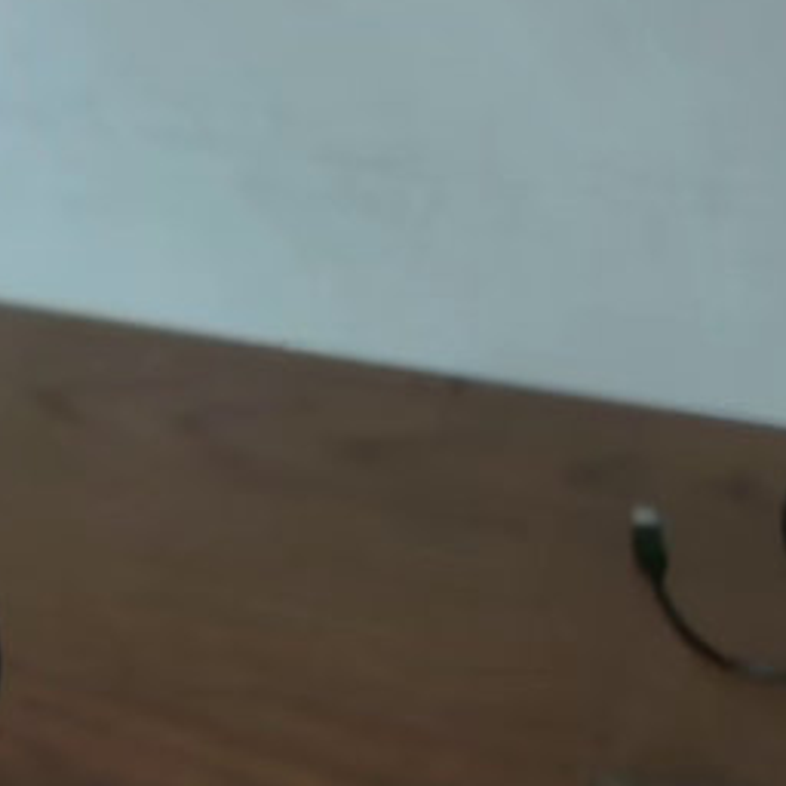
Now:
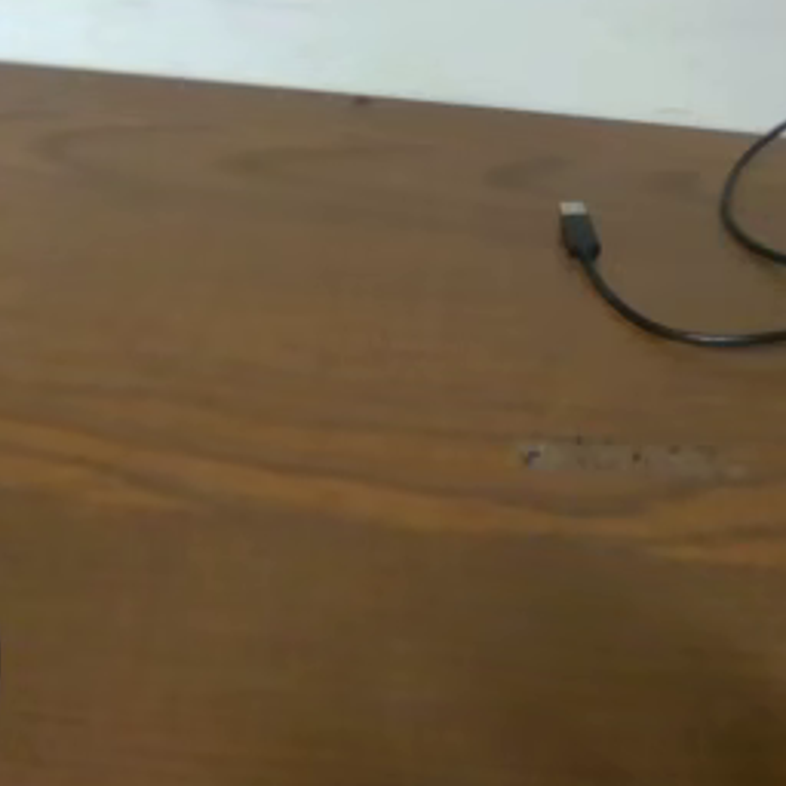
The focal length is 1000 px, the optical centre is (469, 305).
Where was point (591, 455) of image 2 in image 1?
out of view
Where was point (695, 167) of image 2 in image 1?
[763, 471]
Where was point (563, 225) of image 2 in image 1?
[635, 537]
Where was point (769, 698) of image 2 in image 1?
out of view
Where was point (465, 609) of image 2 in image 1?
out of view
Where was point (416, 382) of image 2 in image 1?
[496, 699]
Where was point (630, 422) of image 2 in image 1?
[687, 757]
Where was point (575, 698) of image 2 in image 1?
out of view
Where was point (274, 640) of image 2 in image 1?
out of view
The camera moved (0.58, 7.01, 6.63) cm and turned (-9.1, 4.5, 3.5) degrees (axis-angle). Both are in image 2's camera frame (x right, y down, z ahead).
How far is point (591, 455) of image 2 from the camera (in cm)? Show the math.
In image 1: out of view, so can't triangulate
Estimated depth: about 34.9 cm
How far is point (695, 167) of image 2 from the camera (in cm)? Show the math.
In image 1: (763, 471)
Lens distortion: small
Corrected for the turn = (763, 471) rotated by (9.1, -4.5, -3.5) degrees = (681, 294)
Disparity in y = 294 - 167 = 127 px
Pixels from centre = 294 - 305 = -11 px
Depth = (focal length * move down - pixels from centre * move ahead) / disparity = (1000 * 7.01 - (-11) * 6.63) / 127 = (7010 - (-72.93)) / 127 = 7082.93 / 127 = 55.8 cm
